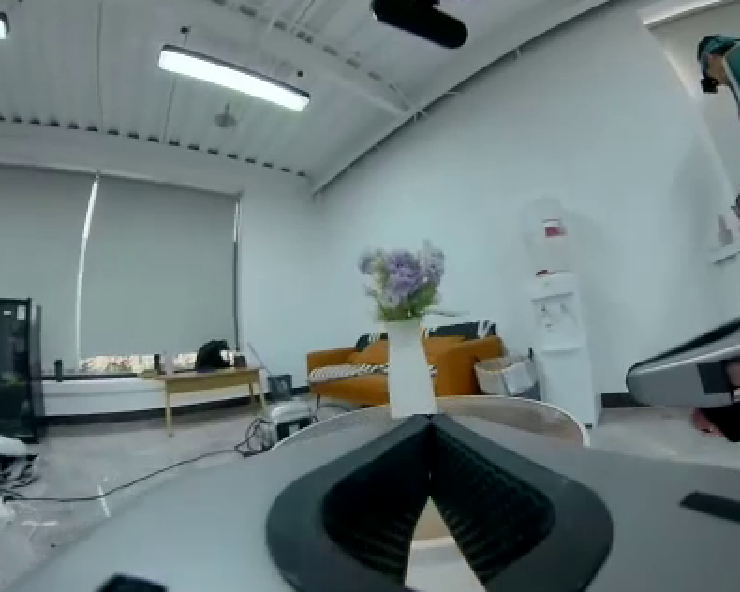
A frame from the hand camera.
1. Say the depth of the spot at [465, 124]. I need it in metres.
2.074 m
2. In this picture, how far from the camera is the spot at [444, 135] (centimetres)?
224.9 cm
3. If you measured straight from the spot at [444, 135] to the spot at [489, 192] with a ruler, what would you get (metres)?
0.764 m
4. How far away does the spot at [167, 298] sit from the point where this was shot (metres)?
2.894 m
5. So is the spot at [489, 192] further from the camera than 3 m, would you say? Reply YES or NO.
NO
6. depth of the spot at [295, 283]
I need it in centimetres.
367.5 cm
